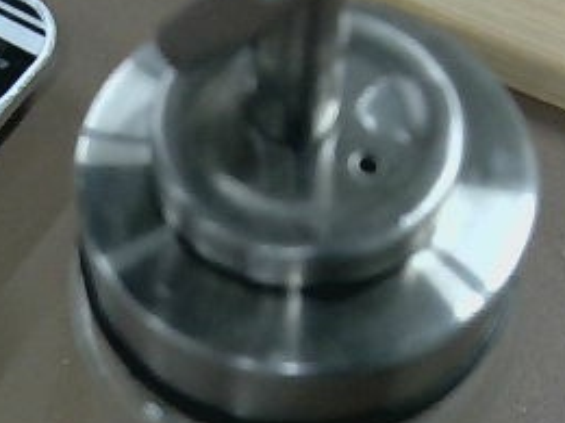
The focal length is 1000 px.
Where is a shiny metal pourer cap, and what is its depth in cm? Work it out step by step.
Location: (307, 172)
Edge pixels: (158, 35), (531, 228)
Apparent size = √((531 - 158)² + (228 - 35)²) = 420 px
Real size ≈ 4.4 cm
Distance from the camera = focal length · real size / apparent size = 1000 · 4.4 / 420 = 10.5 cm
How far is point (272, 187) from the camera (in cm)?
9.9
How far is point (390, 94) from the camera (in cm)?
10.4
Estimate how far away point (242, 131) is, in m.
0.102
